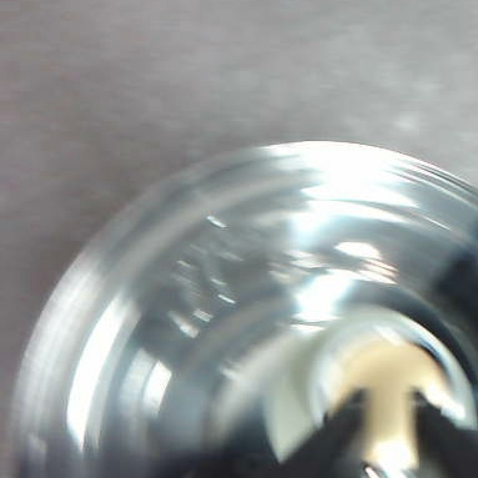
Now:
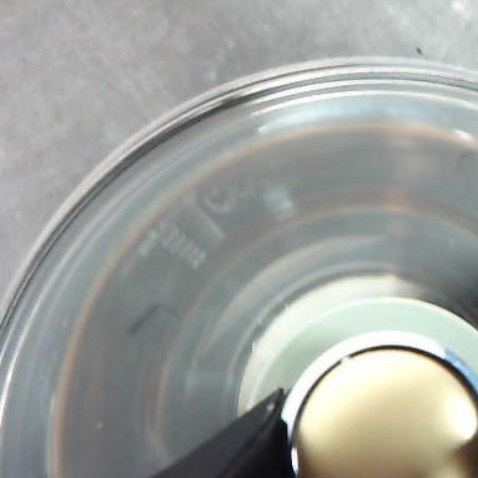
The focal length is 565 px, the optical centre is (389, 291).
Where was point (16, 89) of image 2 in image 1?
[15, 148]
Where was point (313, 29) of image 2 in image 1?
[288, 129]
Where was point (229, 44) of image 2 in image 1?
[215, 132]
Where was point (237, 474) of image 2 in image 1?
on the gripper
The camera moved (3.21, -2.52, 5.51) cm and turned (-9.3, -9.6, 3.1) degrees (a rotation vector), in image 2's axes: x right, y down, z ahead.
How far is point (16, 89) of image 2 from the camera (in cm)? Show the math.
In image 1: (15, 148)
Lens distortion: small
Corrected for the turn = (15, 148) rotated by (9.3, 9.6, -3.1) degrees = (115, 81)
Parallax in x = 115 - 16 = 99 px
Pixels from centre = 115 - 389 = -274 px
Depth = (focal length × move right - pixels from centre × move ahead) / parallax = (565 × 3.21 - (-274) × 5.51) / 99 = (1813.65 - (-1509.74)) / 99 = 3323.39 / 99 = 33.6 cm
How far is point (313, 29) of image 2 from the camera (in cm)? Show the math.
In image 1: (288, 129)
Lens distortion: small
Corrected for the turn = (288, 129) rotated by (9.3, 9.6, -3.1) degrees = (369, 31)
Parallax in x = 369 - 313 = 56 px
Pixels from centre = 369 - 389 = -20 px
Depth = (focal length × move right - pixels from centre × move ahead) / parallax = (565 × 3.21 - (-20) × 5.51) / 56 = (1813.65 - (-110.2)) / 56 = 1923.85 / 56 = 34.4 cm
